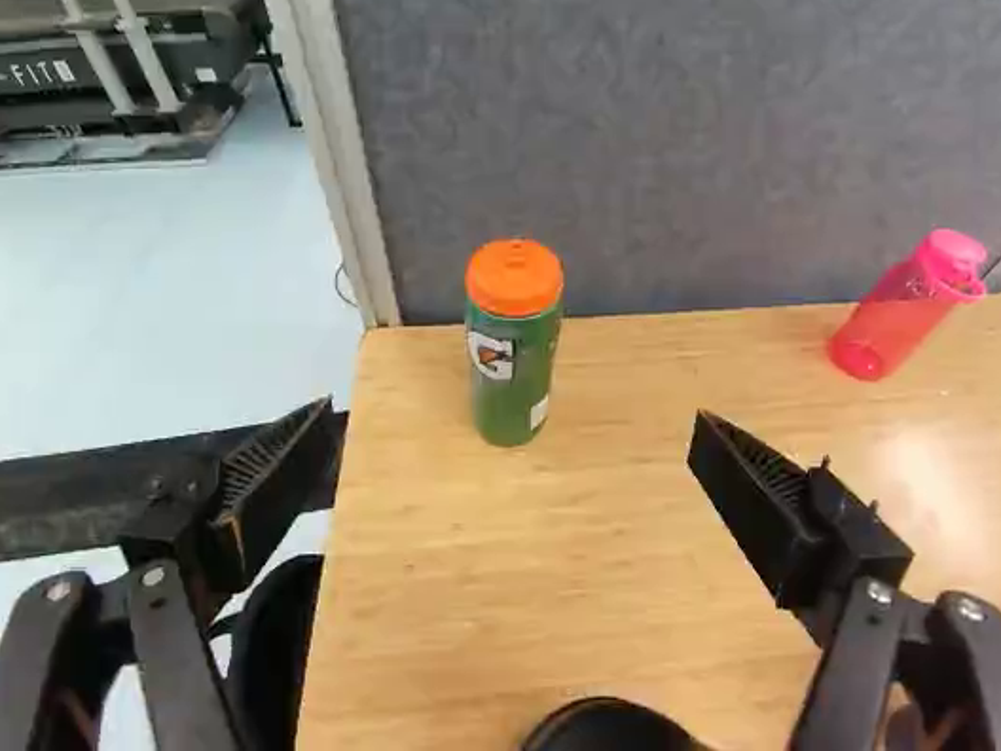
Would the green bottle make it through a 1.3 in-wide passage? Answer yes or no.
No

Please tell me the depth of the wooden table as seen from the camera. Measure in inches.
13.7

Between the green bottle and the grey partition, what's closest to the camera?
green bottle

